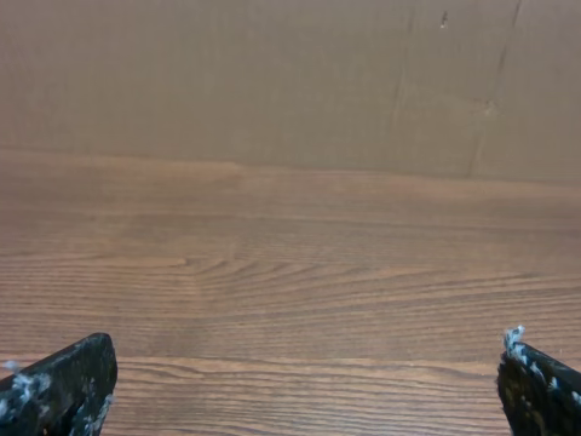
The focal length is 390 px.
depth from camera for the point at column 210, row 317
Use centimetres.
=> 33.3 centimeters
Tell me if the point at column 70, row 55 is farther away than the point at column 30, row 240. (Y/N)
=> Y
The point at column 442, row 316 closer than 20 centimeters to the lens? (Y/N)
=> N
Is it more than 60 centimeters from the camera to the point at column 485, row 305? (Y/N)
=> N
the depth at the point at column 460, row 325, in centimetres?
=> 33.9 centimeters
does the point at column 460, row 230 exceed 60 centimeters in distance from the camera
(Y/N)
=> N
